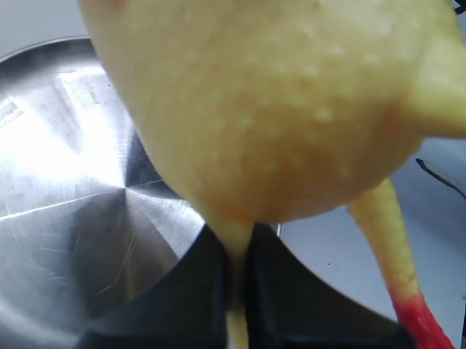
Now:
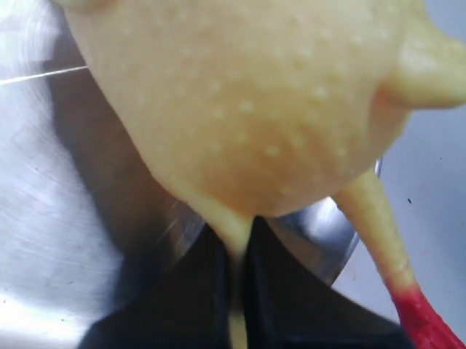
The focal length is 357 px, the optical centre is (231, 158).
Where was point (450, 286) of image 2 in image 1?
[349, 255]
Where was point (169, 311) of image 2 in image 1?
on the gripper
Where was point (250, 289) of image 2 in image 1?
on the gripper
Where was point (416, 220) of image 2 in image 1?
[316, 221]
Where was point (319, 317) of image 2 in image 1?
on the gripper
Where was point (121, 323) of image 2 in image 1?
on the gripper
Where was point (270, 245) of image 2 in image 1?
on the gripper
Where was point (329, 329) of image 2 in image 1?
on the gripper
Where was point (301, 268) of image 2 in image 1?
on the gripper
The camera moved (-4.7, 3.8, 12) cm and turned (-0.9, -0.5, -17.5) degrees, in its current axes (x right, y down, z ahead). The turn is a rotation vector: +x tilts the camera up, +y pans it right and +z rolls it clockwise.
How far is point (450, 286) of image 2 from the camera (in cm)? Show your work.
Match in image 1: (349, 255)
Lens distortion: small
Without the rotation = (349, 255) rotated by (0.9, 0.5, 17.5) degrees = (318, 281)
Disparity in x = 318 - 450 = -132 px
Pixels from centre = 318 - 231 = 87 px
Depth = (focal length × move right - pixels from centre × move ahead) / disparity = (357 × (-4.7) - 87 × 12) / (-132) = (-1677.9 - 1044) / (-132) = -2721.9 / (-132) = 20.6 cm
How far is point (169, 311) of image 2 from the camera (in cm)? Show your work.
Match in image 1: it moves with the camera, so can't triangulate
Estimated depth ≈ 6.1 cm
